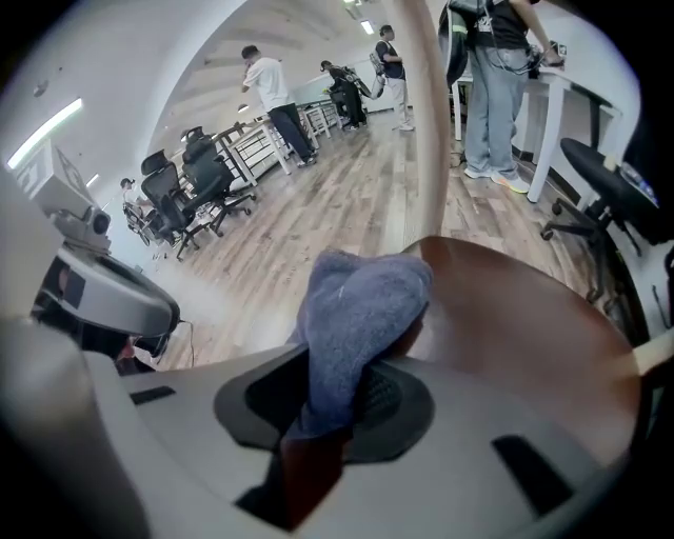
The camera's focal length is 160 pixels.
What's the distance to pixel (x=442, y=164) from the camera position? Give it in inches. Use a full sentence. The range from the camera to pixel (x=442, y=164) is 3.7 in.
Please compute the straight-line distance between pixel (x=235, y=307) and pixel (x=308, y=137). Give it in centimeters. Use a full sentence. The distance of pixel (x=235, y=307) from pixel (x=308, y=137) is about 224.0 cm.
